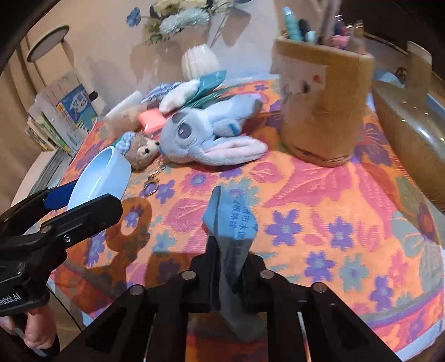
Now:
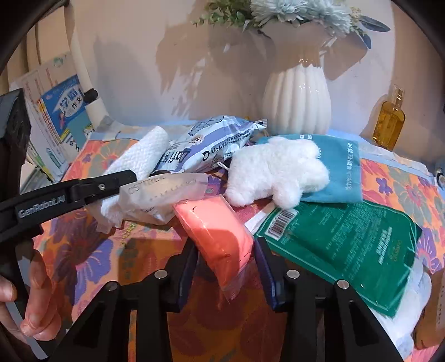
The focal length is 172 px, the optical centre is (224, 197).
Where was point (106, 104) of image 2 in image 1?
[105, 99]
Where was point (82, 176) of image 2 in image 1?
[95, 139]
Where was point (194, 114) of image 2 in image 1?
hidden
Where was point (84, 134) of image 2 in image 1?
[91, 121]
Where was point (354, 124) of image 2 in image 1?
[260, 67]
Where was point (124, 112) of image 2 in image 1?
[117, 102]
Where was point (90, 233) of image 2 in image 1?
hidden
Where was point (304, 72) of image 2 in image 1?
[191, 53]
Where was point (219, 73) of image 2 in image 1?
[166, 65]
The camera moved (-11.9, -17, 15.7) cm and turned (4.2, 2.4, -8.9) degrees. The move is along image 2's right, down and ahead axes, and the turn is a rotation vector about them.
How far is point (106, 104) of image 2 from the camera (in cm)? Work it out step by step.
Same point in image 1: (105, 99)
Lens distortion: too large to triangulate
Estimated depth ≈ 31.7 cm
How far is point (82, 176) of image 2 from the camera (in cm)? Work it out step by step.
Same point in image 1: (95, 139)
Lens distortion: too large to triangulate
Estimated depth ≈ 23.1 cm
